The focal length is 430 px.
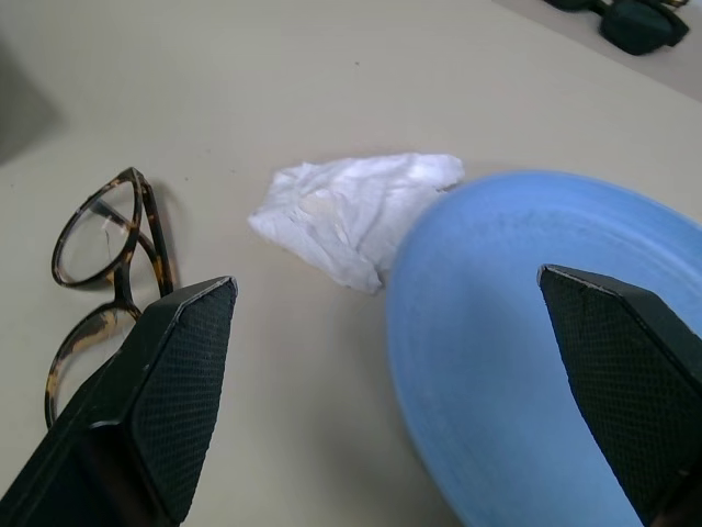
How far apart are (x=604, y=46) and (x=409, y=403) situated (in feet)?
1.381

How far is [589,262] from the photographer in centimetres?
22.5

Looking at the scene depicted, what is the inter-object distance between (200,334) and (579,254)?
211mm

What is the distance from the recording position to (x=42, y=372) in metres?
0.155

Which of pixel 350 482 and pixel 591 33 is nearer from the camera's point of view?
pixel 350 482

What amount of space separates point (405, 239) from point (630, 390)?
125 millimetres

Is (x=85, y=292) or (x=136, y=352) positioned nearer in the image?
(x=136, y=352)

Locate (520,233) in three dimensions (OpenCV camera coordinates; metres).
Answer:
(0.091, -0.016, 0.224)

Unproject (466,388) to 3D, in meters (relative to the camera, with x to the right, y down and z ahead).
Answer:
(0.047, 0.048, 0.166)

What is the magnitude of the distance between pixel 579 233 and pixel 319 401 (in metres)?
0.169

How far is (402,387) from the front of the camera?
151 millimetres

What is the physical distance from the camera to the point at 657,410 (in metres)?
0.065

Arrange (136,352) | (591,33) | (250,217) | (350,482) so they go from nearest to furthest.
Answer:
(136,352)
(350,482)
(250,217)
(591,33)

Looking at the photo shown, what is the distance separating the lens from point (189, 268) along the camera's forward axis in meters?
0.189

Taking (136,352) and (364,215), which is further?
(364,215)

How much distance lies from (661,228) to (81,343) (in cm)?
27.9

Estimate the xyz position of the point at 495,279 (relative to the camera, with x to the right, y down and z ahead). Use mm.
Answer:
(71, 8, 204)

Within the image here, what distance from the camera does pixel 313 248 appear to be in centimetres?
19.8

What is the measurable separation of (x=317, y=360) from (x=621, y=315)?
0.376ft

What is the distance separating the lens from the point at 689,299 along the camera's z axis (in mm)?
221

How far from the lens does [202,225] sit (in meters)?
0.205

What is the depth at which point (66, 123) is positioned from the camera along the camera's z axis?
0.229 m

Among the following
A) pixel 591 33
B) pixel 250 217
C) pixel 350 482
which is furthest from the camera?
pixel 591 33
